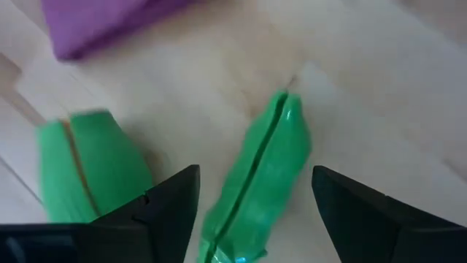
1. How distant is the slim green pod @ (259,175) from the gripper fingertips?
I estimate 0.2 cm.
